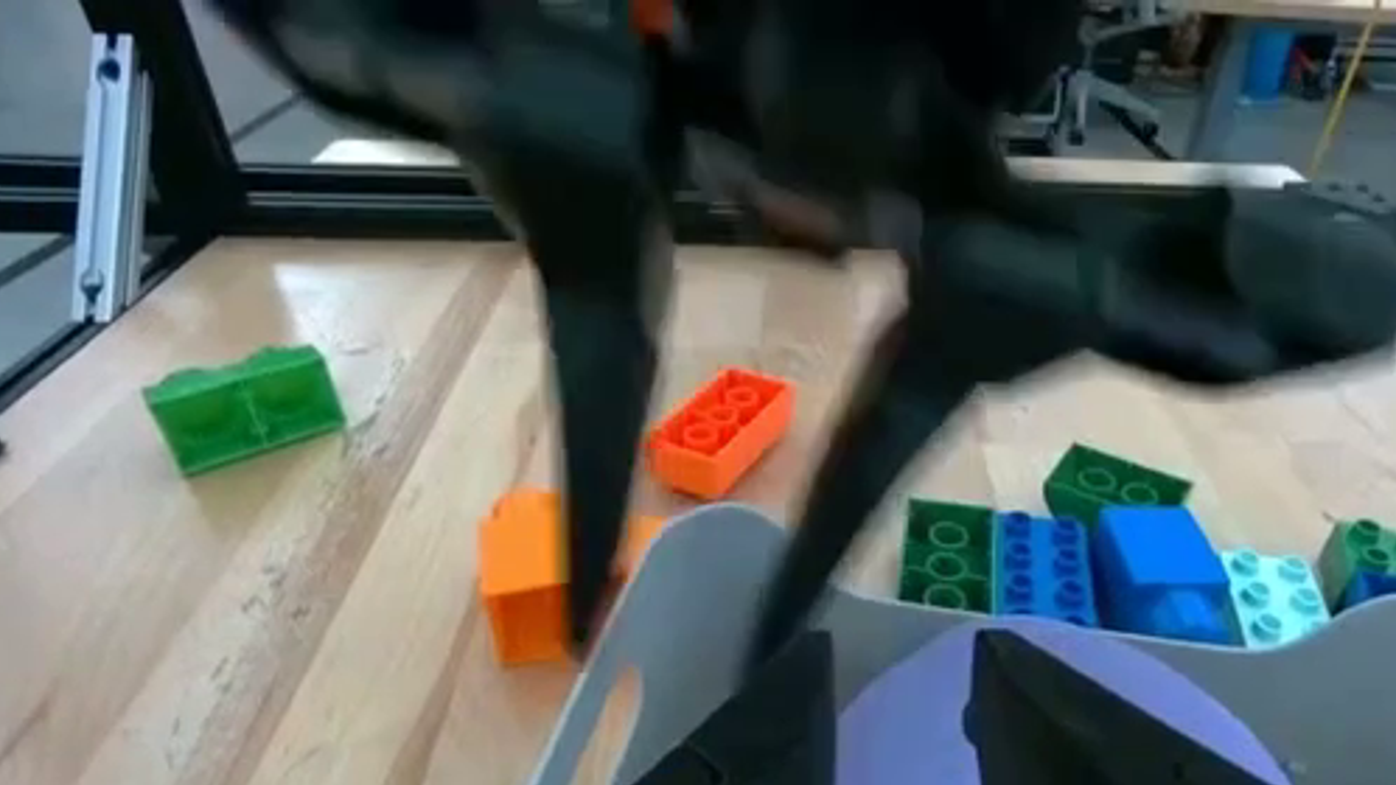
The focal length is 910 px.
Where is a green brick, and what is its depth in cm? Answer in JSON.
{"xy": [231, 410], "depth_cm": 35.3}
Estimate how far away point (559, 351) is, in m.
0.133
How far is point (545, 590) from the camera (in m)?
0.272
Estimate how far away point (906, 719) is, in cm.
17.1
